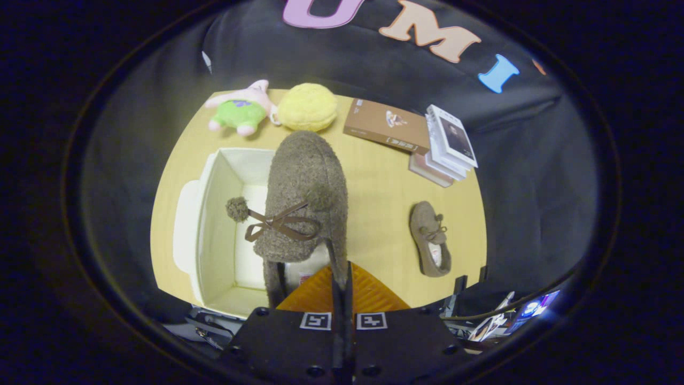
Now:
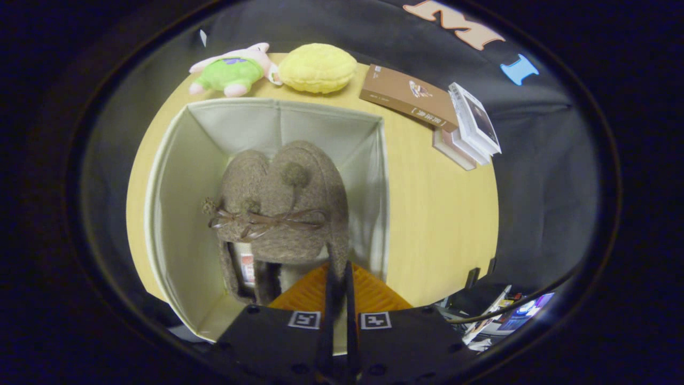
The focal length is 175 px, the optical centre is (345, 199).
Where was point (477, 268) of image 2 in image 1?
[465, 276]
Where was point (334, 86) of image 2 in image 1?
[320, 126]
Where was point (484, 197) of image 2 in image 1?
[467, 209]
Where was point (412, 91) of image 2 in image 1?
[388, 121]
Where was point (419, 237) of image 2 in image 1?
[396, 246]
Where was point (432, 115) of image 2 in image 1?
[404, 142]
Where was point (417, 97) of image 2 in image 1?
[391, 127]
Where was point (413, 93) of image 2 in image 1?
[388, 124]
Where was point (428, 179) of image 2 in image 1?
[403, 197]
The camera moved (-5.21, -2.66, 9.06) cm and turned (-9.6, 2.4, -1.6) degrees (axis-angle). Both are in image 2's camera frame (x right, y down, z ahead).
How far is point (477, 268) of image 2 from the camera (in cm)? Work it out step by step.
In image 1: (465, 276)
Lens distortion: too large to triangulate
Depth ~ 41.2 cm
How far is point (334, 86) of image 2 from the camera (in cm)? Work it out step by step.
In image 1: (320, 126)
Lens distortion: too large to triangulate
Depth ~ 27.9 cm
